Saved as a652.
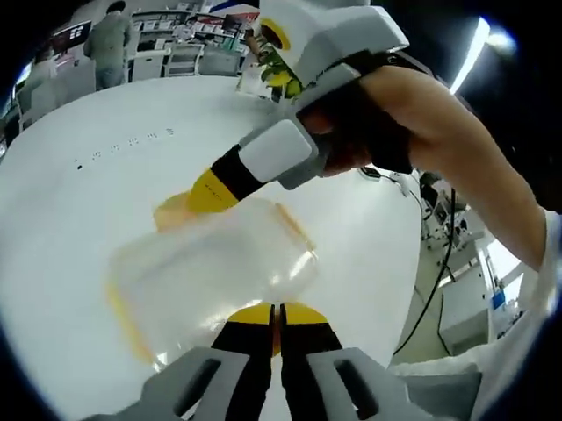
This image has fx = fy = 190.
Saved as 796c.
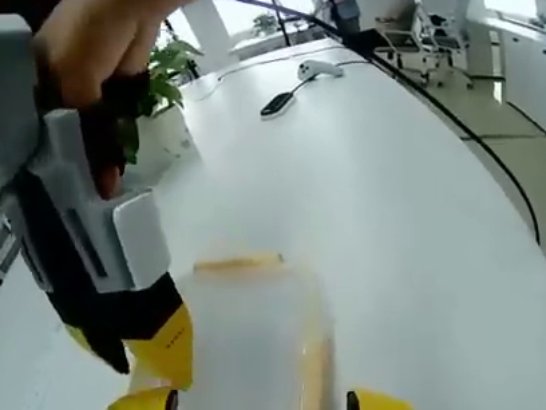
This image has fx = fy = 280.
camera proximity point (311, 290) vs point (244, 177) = point (311, 290)
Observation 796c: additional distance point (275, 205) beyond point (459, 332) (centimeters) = 18
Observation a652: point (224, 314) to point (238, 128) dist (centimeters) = 41
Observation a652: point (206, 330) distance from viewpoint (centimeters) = 15
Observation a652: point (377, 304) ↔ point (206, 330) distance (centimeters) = 26
